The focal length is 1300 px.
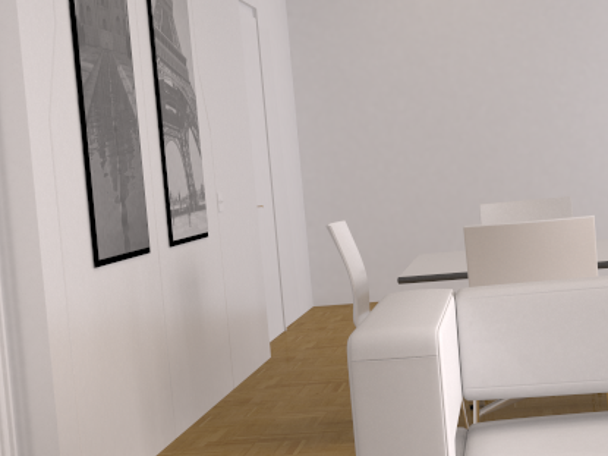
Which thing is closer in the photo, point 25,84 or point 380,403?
point 380,403

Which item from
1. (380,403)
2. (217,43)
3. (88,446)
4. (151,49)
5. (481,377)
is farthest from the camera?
(217,43)

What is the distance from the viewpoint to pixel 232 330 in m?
7.39

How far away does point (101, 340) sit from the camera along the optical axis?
16.7 feet

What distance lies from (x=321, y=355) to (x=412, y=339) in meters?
5.83

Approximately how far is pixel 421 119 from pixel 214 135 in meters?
4.10

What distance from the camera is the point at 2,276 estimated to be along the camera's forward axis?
179 inches

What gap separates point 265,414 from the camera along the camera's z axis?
6448 mm

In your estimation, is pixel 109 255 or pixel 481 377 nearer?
pixel 481 377

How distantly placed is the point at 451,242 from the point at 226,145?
3.97m

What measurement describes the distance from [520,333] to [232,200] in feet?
15.4

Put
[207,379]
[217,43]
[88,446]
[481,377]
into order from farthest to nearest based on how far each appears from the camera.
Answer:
[217,43] → [207,379] → [88,446] → [481,377]

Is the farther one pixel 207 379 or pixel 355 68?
pixel 355 68

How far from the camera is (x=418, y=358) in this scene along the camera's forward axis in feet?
8.20

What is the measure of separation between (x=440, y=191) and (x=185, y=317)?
16.8 ft

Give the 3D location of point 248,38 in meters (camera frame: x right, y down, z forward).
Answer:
(-0.40, -1.36, 9.32)

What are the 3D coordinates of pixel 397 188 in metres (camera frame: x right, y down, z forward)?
(0.81, -0.34, 11.21)

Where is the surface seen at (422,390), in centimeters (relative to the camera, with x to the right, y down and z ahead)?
(23, 31, 250)

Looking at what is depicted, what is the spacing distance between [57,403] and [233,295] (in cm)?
298

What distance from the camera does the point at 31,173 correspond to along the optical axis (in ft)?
14.8

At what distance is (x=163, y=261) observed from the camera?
607 centimetres

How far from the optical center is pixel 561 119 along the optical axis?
10958mm

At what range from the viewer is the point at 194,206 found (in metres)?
6.67
